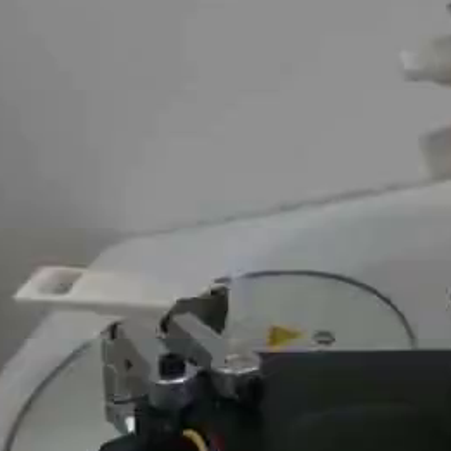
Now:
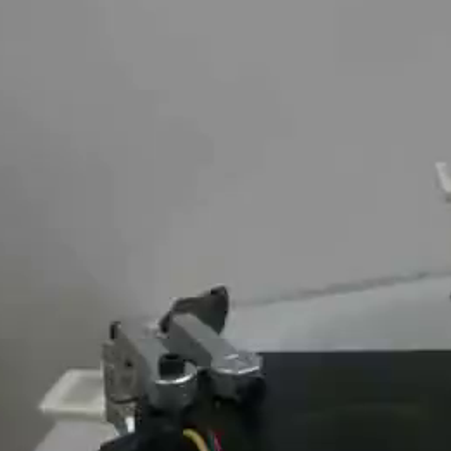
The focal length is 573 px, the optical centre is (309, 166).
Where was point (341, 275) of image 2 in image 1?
[314, 192]
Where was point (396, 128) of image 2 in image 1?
[367, 43]
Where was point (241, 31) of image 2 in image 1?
out of view
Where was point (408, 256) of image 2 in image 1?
[380, 172]
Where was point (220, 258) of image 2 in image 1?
[193, 178]
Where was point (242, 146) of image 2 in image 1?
[212, 63]
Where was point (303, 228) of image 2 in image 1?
[275, 146]
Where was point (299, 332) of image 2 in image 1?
[273, 244]
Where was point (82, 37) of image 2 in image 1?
out of view
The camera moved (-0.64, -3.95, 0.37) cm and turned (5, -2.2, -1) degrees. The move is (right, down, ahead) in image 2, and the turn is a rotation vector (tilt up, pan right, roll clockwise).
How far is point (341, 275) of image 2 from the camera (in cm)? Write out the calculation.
Match in image 1: (314, 192)
Lens distortion: small
Corrected for the turn = (314, 192) rotated by (-5, 2.2, 1) degrees = (335, 243)
Shift in y = 243 - 275 = -32 px
Pixels from centre = 243 - 166 = 77 px
Depth = (focal length · move down - pixels from centre · move ahead) / shift = (573 · (-3.95) - 77 · 0.37) / (-32) = (-2263.35 - 28.49) / (-32) = -2291.84 / (-32) = 71.6 cm
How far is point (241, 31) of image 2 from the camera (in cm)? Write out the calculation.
Match in image 1: out of view, so can't triangulate
Depth by eye ≈ 64.7 cm
